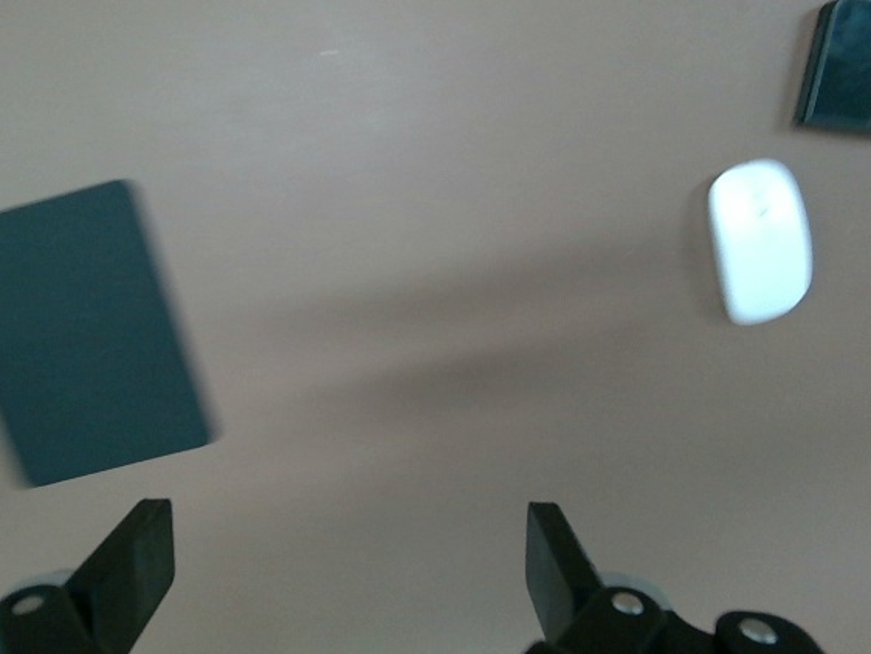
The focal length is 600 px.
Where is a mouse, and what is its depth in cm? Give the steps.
Location: (761, 236)
Endpoints: (747, 162), (776, 318)
Span in pixels = √((776 − 747)² + (318 − 162)²) = 159 px
Actual span ≈ 11.6 cm
Depth = focal length × actual span ÷ span in pixels = 600 × 11.6 ÷ 159 = 43.8 cm
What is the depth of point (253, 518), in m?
0.474
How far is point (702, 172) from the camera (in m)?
0.427
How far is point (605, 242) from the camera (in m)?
0.436
